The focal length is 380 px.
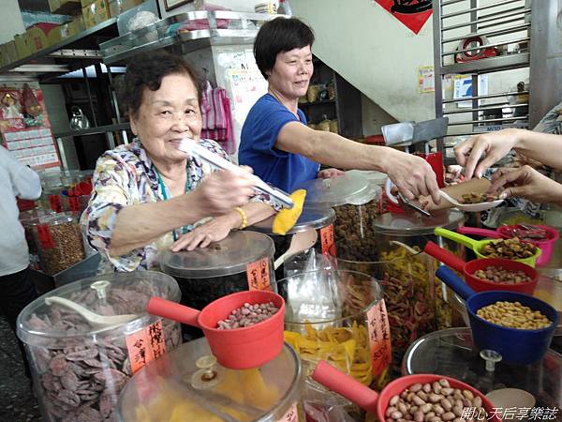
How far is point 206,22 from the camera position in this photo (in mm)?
2400

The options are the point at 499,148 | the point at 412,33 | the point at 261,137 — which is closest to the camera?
the point at 499,148

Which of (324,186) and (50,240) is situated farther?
(50,240)

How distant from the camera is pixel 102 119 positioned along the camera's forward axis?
482cm

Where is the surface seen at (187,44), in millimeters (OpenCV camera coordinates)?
(-677, -1208, 2762)

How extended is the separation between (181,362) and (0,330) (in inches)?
115

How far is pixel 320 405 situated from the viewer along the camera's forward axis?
65 cm

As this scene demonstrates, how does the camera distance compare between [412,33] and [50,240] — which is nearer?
[50,240]

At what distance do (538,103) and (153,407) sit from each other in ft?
6.58

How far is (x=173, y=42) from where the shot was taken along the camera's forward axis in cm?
247

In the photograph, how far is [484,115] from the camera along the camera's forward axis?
2693 mm

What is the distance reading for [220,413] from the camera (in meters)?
0.54

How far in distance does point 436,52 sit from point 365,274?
179 centimetres

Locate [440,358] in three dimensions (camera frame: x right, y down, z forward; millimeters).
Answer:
(271, 250, 645)

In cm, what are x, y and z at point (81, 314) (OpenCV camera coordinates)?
(-35, 18, 67)

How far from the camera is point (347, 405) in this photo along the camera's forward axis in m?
0.65

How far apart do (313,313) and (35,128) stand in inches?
182

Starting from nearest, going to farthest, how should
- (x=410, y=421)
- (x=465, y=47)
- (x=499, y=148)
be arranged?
1. (x=410, y=421)
2. (x=499, y=148)
3. (x=465, y=47)

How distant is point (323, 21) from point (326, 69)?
2.64 ft

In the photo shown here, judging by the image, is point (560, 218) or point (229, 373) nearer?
point (229, 373)

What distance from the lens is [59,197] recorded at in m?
3.27

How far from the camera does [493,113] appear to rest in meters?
2.62

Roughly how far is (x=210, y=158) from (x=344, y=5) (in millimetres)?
4724
